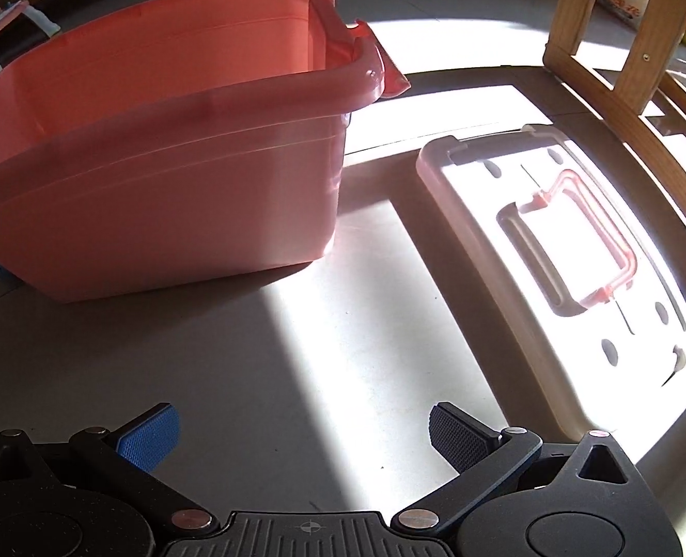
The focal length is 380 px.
Operator: The spot at x=596, y=232 vs the floor at pixel x=232, y=367: how much deeper into the scene is the first? Tell me briefly.
Robot: 5.1 centimeters, approximately.
Operator: closer one? the spot at x=183, y=192 / the spot at x=437, y=393
Tell me briefly.
Robot: Should be the spot at x=183, y=192.
Operator: Checking: how far is the spot at x=103, y=22 from the floor at pixel x=232, y=367? Tell me briefly.
Robot: They're about 28.8 centimeters apart.
Operator: Can you tell how far the spot at x=328, y=234 is from the camera? Tell me briefly.
Robot: Approximately 25.6 centimeters.
